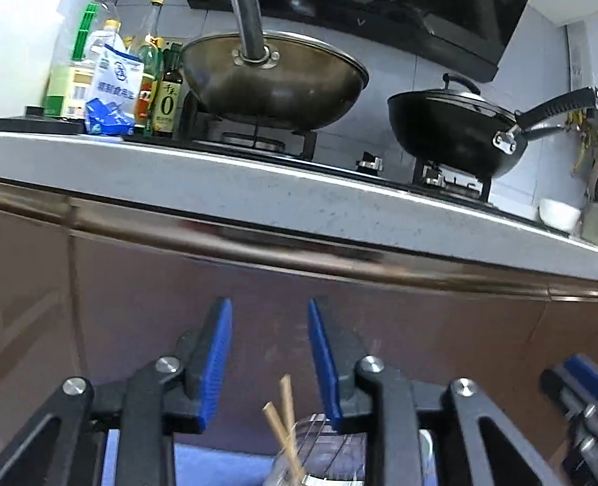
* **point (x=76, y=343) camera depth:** 265 mm
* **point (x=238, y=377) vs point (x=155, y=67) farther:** point (x=155, y=67)
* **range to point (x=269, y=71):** 376 mm
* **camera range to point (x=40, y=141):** 196 mm
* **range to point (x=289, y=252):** 256 mm
